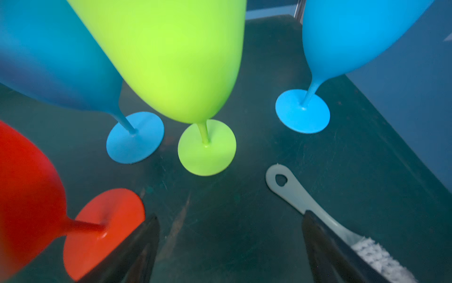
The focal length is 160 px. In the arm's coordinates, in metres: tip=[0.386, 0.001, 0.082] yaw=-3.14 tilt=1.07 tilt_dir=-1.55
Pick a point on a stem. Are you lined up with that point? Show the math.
Stem: at (206, 139)
Spot straight below the gripper: (227, 229)
Gap right in the picture ~ -0.025 m
Gap up in the picture ~ 0.085 m
Picture right, in the arm's axes = (cos(yaw), sin(yaw)) = (cos(-3.14), sin(-3.14)) = (-1.000, -0.002)
Picture up, in the arm's axes = (-sin(yaw), cos(yaw)) = (0.002, -1.000)
Move = gap right * picture right + gap up * picture up = -0.025 * (-1.000, -0.002) + 0.085 * (0.002, -1.000) = (0.025, -0.085) m
New position = tip + move = (0.386, 0.001) + (0.025, -0.085) = (0.411, -0.084) m
Length of the move = sqrt(0.025**2 + (-0.085)**2) = 0.089 m
Lined up (within 0.02 m)? 0.089 >= 0.02, so no
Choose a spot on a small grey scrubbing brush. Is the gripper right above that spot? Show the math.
Small grey scrubbing brush: at (292, 192)
Spot straight below the gripper: (227, 229)
Gap right in the picture ~ 0.069 m
Gap up in the picture ~ 0.032 m
Picture right, in the arm's axes = (cos(yaw), sin(yaw)) = (cos(-3.14), sin(-3.14)) = (-1.000, -0.002)
Picture up, in the arm's axes = (-sin(yaw), cos(yaw)) = (0.002, -1.000)
Move = gap right * picture right + gap up * picture up = 0.069 * (-1.000, -0.002) + 0.032 * (0.002, -1.000) = (-0.069, -0.032) m
New position = tip + move = (0.386, 0.001) + (-0.069, -0.032) = (0.317, -0.031) m
Length of the move = sqrt((-0.069)**2 + (-0.032)**2) = 0.076 m
Lined up (within 0.02 m)? 0.076 >= 0.02, so no
